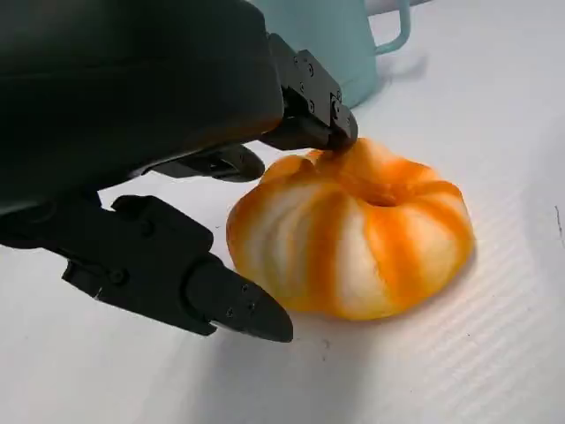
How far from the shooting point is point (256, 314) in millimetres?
114

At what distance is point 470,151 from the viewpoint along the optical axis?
0.626ft

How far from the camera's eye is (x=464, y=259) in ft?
0.453

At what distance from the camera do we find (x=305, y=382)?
140mm

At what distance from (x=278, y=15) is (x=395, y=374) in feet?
0.666

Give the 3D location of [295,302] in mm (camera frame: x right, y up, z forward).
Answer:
(3, -36, 142)

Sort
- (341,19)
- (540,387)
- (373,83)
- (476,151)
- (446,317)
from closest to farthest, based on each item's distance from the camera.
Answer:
(540,387) < (446,317) < (476,151) < (341,19) < (373,83)

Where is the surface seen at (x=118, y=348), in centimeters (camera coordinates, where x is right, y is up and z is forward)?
(-9.5, -7.7, 19.5)

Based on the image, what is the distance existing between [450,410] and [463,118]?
167 mm

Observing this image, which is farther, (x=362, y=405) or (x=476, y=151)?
(x=476, y=151)

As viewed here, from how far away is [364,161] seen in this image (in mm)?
169

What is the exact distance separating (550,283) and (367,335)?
0.071 metres

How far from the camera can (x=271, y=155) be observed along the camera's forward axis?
0.894 ft

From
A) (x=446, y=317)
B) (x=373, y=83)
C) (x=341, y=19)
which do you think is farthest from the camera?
(x=373, y=83)

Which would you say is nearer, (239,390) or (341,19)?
(239,390)

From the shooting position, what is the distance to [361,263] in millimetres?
127

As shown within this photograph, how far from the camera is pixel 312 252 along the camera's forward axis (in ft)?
0.435

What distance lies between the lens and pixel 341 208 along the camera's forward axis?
13.6cm

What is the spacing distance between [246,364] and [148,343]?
2.61 inches

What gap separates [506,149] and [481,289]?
0.087 meters

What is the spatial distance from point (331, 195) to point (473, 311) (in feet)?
0.232

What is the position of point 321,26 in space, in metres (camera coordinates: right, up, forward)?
(0.022, 0.120, 0.221)

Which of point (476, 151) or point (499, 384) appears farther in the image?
point (476, 151)
